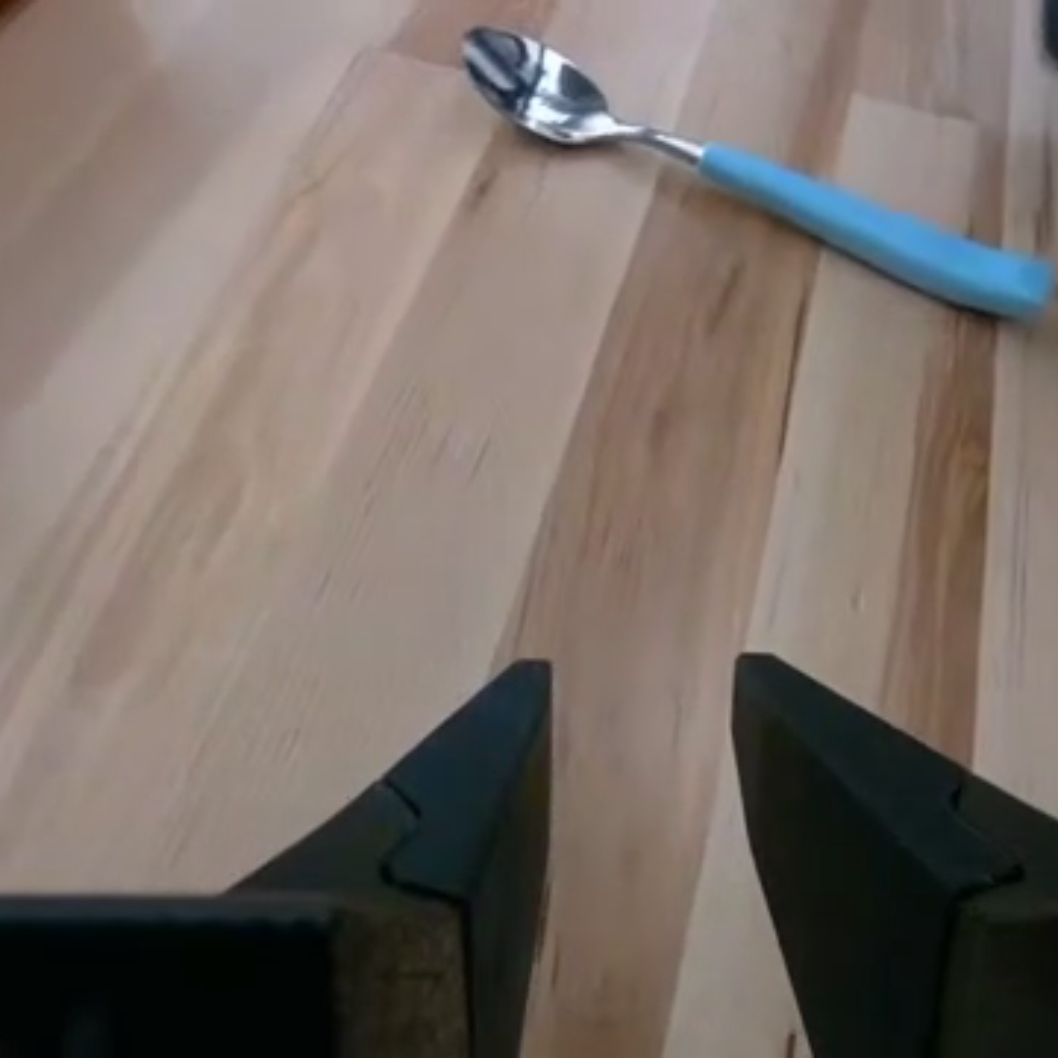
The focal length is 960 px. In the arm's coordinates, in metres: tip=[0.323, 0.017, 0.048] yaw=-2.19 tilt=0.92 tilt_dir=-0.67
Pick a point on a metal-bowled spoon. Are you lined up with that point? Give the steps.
Metal-bowled spoon: pixel (539, 89)
Spot straight below the gripper: (605, 837)
Error right in the picture ≈ -0.016 m
Error up in the picture ≈ 0.180 m
Picture right, in the arm's axes = (cos(yaw), sin(yaw)) = (cos(-2.19), sin(-2.19)) = (-0.580, -0.814)
Picture up, in the arm's axes = (-sin(yaw), cos(yaw)) = (0.814, -0.580)
Move = error right × picture right + error up × picture up = -0.016 × (-0.580, -0.814) + 0.180 × (0.814, -0.580) = (0.156, -0.091) m
Target = tip + move = (0.323, 0.017) + (0.156, -0.091) = (0.479, -0.074) m
Length of the move = √(0.156² + (-0.091)²) = 0.181 m
Lined up (within 0.02 m)? 0.181 ≥ 0.02, so no
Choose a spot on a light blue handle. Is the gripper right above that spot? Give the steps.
Light blue handle: pixel (994, 280)
Spot straight below the gripper: (605, 837)
Error right in the picture ≈ 0.089 m
Error up in the picture ≈ 0.123 m
Picture right, in the arm's axes = (cos(yaw), sin(yaw)) = (cos(-2.19), sin(-2.19)) = (-0.580, -0.814)
Picture up, in the arm's axes = (-sin(yaw), cos(yaw)) = (0.814, -0.580)
Move = error right × picture right + error up × picture up = 0.089 × (-0.580, -0.814) + 0.123 × (0.814, -0.580) = (0.049, -0.144) m
Target = tip + move = (0.323, 0.017) + (0.049, -0.144) = (0.372, -0.127) m
Length of the move = √(0.049² + (-0.144)²) = 0.152 m
Lined up (within 0.02 m)? 0.152 ≥ 0.02, so no
